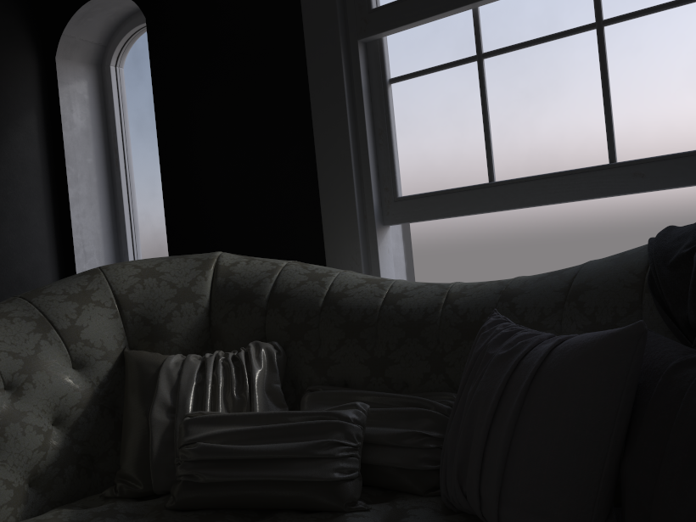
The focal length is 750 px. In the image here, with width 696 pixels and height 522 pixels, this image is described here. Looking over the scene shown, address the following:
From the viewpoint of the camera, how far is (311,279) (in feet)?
8.12

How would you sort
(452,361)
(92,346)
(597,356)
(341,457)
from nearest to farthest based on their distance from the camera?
(597,356)
(341,457)
(452,361)
(92,346)

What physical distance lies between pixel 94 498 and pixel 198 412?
16.3 inches

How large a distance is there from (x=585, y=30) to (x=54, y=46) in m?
3.13

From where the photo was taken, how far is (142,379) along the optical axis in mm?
2266

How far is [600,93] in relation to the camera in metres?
2.43

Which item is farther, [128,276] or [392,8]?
[392,8]

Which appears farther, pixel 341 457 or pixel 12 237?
pixel 12 237

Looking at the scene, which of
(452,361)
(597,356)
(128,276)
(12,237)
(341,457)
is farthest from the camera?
(12,237)

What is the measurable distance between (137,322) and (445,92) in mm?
1369

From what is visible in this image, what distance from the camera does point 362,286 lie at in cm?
239

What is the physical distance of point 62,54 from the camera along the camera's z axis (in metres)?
4.35

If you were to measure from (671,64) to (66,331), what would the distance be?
2026 millimetres

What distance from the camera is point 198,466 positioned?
1.91 metres

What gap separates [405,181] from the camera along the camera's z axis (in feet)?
9.53

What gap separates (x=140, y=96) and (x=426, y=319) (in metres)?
2.91

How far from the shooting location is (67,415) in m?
2.25

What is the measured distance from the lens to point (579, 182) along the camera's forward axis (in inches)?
97.0

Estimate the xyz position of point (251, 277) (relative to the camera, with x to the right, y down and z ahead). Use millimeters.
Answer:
(-324, 57, 2534)

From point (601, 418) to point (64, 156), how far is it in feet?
12.1

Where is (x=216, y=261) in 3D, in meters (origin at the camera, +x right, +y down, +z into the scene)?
(-0.46, 0.00, 2.62)

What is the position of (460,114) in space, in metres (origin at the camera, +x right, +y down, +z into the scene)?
(0.41, -0.53, 2.74)

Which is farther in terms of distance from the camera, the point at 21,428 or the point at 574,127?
the point at 574,127
